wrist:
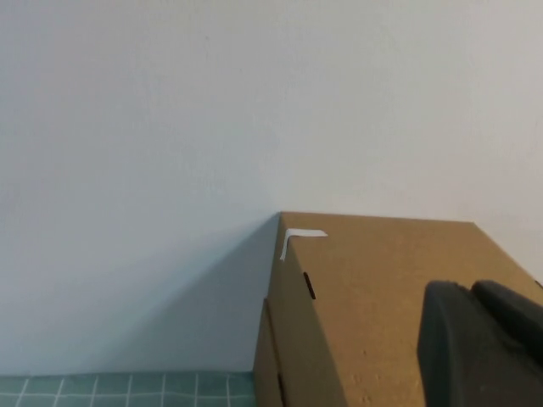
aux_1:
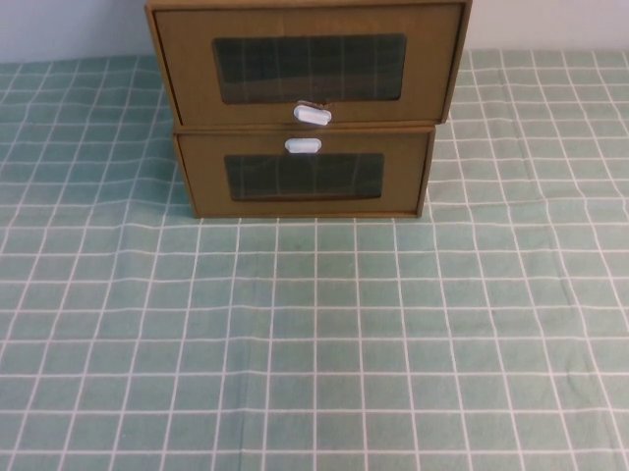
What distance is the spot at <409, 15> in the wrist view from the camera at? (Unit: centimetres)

approx. 55.1 centimetres

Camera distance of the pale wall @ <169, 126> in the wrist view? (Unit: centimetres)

approx. 57.7 centimetres

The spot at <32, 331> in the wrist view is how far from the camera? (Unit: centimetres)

approx. 69.9 centimetres

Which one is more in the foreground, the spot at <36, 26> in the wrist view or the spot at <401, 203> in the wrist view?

the spot at <36, 26> in the wrist view

